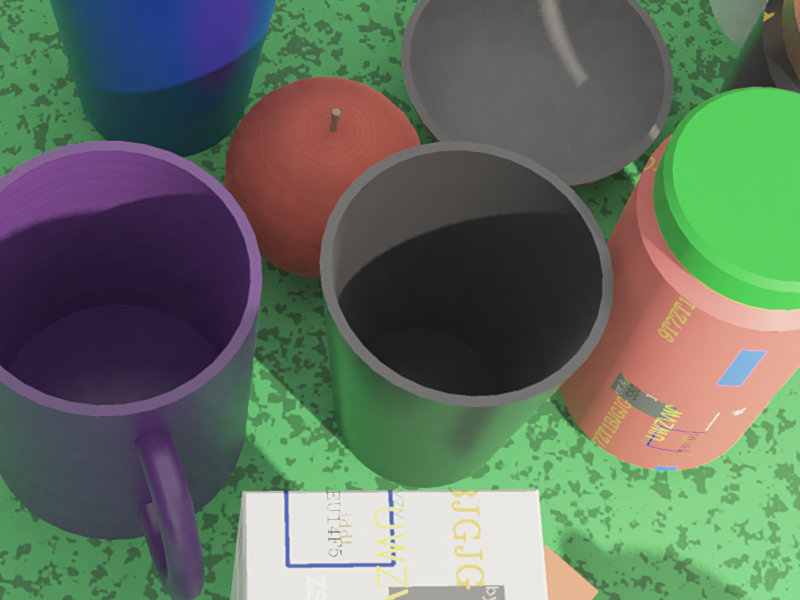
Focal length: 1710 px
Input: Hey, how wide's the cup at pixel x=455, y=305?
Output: 78 mm
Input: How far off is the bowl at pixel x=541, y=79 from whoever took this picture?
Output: 610 mm
